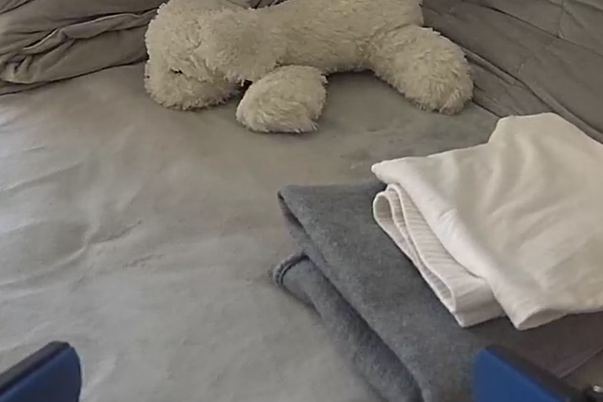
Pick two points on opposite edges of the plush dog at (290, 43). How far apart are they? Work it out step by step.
Physical size ≈ 28.4 cm
Endpoints: (146, 62), (427, 26)
Size in pixels = sqrt((427 - 146)^2 + (62 - 26)^2) = 283 px
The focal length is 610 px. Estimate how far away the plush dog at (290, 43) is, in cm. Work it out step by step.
Depth = focal length * physical size / size in pixels = 610 * 28.4 / 283 = 61.2 cm
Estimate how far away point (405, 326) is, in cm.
29.8
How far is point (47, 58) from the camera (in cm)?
66.5
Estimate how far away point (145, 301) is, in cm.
38.4
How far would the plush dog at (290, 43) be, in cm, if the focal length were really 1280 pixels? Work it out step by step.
Depth = focal length * physical size / size in pixels = 1280 * 28.4 / 283 = 128.5 cm
